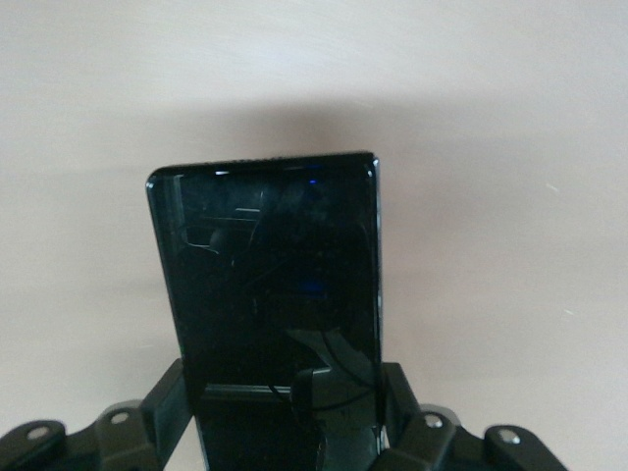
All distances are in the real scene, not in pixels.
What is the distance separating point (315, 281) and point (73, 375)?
235 millimetres

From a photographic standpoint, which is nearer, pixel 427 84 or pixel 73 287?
pixel 427 84

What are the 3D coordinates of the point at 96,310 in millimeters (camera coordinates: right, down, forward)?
(-140, 47, 240)

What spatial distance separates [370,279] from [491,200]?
0.433 feet

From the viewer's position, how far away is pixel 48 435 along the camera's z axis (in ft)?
0.333

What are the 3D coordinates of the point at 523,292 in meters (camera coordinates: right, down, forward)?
(0.130, 0.035, 0.237)

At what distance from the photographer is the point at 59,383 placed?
0.858 ft

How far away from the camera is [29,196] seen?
0.212m

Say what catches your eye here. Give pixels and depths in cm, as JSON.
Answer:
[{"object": "phone", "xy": [270, 284], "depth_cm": 11.8}]

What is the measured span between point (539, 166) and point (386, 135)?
0.087m

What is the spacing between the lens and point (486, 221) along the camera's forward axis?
219mm

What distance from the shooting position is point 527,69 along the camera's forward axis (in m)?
0.189

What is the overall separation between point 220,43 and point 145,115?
5.3 cm

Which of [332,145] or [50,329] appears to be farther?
[50,329]

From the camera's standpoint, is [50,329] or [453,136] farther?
[50,329]

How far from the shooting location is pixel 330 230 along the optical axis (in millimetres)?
112

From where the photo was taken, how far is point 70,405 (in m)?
0.269

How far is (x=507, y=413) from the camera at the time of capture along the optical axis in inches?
10.80
